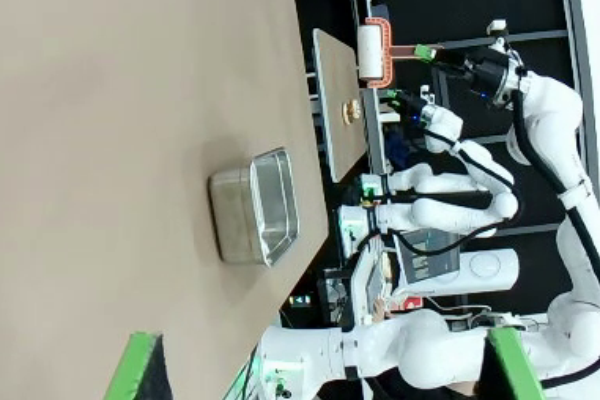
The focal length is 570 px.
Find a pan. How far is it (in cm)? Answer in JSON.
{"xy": [254, 205], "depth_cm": 61.4}
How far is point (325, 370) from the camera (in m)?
1.123
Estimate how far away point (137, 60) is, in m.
0.493
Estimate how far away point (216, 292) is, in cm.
60.9
